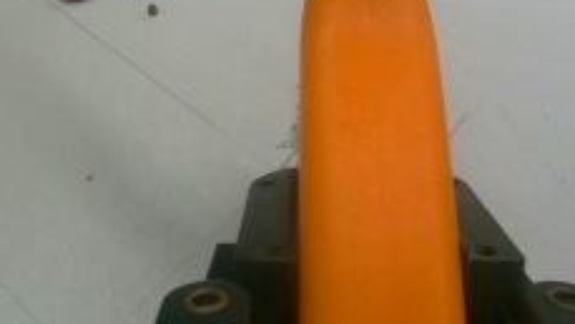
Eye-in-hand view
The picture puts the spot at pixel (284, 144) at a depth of 211 millimetres.
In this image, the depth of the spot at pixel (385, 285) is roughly 75 millimetres.
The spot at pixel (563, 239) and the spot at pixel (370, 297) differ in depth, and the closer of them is the spot at pixel (370, 297).
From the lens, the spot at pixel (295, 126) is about 215 millimetres away.
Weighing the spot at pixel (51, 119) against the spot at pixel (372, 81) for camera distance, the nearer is the spot at pixel (372, 81).
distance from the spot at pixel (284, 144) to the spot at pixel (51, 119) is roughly 91 millimetres
